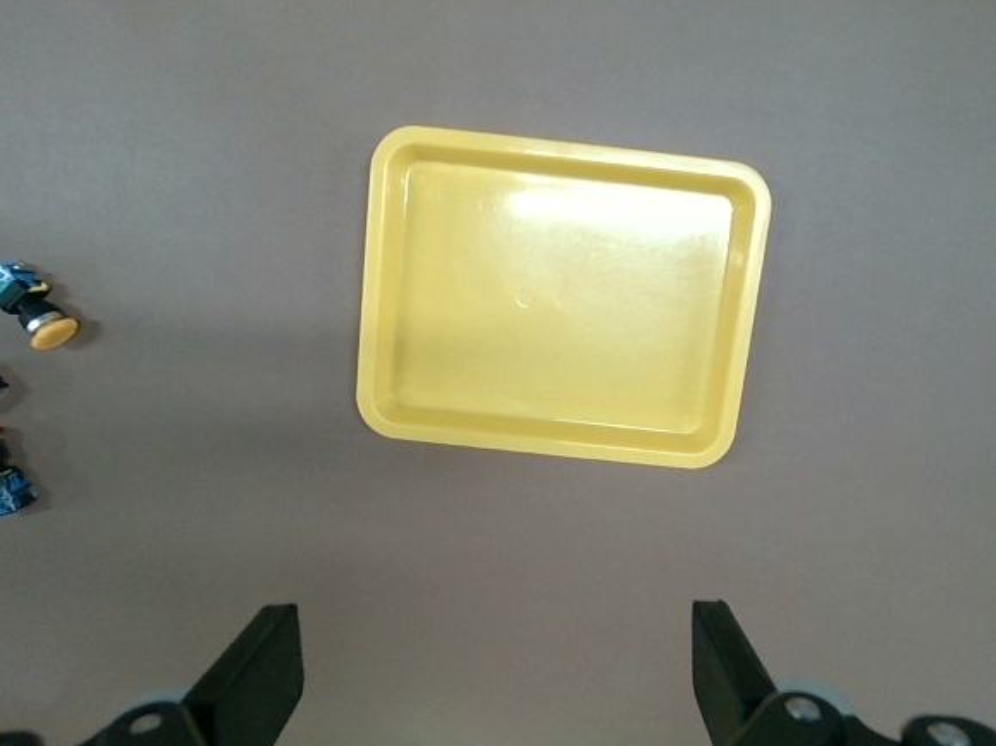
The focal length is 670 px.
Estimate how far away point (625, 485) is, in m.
0.62
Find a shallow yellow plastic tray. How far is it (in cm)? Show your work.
Pixel: (561, 291)
Edges: (365, 277), (751, 319)
Apparent size = √((751 − 365)² + (319 − 277)²) = 388 px
Actual size ≈ 33.1 cm
Distance = focal length × actual size ÷ apparent size = 670 × 33.1 ÷ 388 = 57.2 cm
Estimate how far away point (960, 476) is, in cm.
61.3
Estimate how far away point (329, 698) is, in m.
0.66
